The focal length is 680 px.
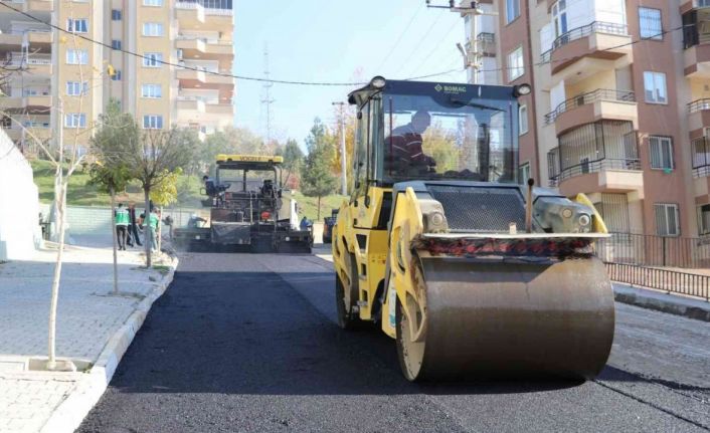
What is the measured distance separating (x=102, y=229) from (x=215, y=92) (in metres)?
28.5

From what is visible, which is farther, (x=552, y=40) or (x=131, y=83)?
(x=131, y=83)

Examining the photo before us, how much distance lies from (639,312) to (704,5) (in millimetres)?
16018

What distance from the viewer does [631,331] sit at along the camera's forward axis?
30.5 ft

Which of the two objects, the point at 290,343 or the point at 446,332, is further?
the point at 290,343

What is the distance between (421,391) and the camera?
5.34m

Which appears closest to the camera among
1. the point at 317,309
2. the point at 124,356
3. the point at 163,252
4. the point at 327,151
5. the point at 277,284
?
the point at 124,356

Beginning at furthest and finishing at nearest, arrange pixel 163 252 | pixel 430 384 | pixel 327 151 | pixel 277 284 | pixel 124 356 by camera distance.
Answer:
pixel 327 151
pixel 163 252
pixel 277 284
pixel 124 356
pixel 430 384

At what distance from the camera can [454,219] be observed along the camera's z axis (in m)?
5.60

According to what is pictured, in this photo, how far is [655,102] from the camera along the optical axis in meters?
22.9

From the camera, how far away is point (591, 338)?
200 inches

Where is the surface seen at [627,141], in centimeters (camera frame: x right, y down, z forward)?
(910, -252, 2277)

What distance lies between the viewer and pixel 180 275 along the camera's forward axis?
15.9 m

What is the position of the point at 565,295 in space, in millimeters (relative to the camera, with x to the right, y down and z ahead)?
(1568, 591, 5062)

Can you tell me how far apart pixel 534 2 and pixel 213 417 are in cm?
2457

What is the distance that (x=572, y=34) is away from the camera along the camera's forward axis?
23.2 m

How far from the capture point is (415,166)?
6.86 m

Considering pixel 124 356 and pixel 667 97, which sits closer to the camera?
pixel 124 356

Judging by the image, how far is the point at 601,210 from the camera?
2283 cm

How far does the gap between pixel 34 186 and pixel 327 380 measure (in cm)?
1849

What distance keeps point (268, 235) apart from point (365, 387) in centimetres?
1786

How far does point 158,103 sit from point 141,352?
5110cm

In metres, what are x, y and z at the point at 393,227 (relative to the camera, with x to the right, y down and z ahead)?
(0.32, 0.09, 5.70)
